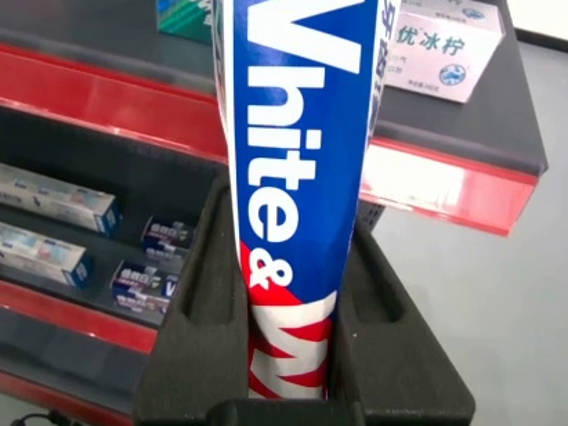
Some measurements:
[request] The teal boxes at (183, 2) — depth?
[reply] 0.296m
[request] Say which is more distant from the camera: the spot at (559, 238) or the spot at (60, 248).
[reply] The spot at (559, 238)
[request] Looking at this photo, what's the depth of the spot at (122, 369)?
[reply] 0.992m
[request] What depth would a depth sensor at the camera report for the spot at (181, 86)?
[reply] 0.282m
